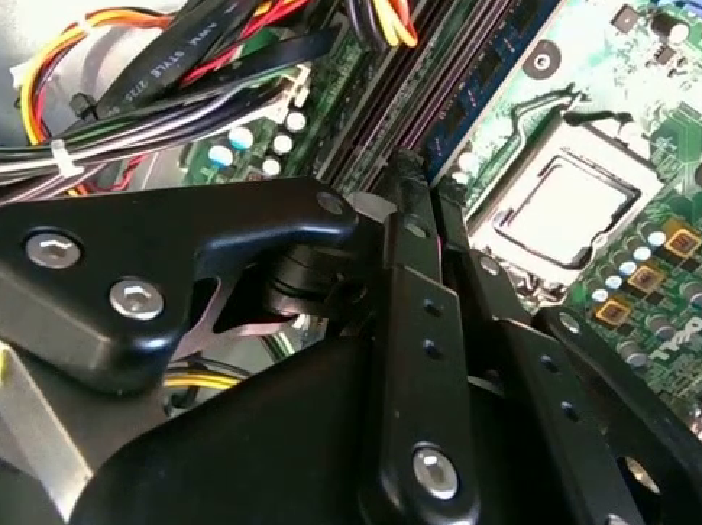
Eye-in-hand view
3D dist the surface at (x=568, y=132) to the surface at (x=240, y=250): 13 cm.
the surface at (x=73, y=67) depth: 19 cm.
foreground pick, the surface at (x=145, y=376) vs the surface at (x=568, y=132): The surface at (x=145, y=376).
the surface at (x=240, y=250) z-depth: 10 cm.
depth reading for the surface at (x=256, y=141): 19 cm.
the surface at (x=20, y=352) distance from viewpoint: 7 cm.
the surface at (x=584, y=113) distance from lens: 18 cm.
